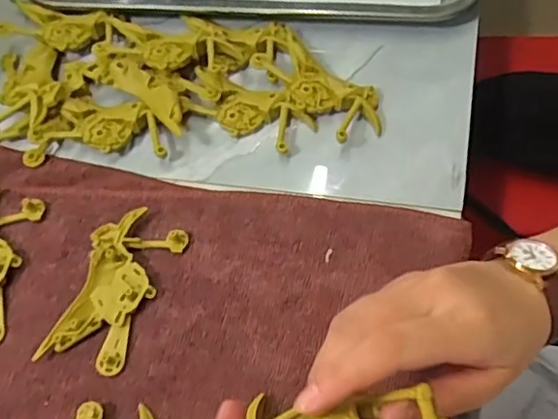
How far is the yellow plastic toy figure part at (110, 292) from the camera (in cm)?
36.2
